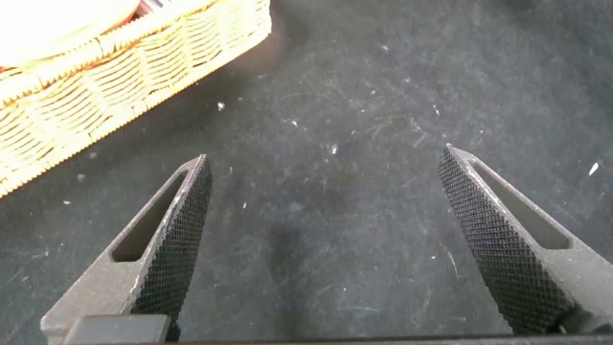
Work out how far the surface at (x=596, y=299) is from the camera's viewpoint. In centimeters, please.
6.4 cm.
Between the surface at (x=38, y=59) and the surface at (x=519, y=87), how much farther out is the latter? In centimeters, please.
14.0 cm.
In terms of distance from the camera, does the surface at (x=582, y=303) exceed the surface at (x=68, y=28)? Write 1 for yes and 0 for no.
0
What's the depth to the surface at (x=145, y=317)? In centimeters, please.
6.2 cm.
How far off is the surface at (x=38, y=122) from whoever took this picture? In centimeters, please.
16.4 cm.
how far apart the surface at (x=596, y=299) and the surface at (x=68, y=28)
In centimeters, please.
21.4 cm.
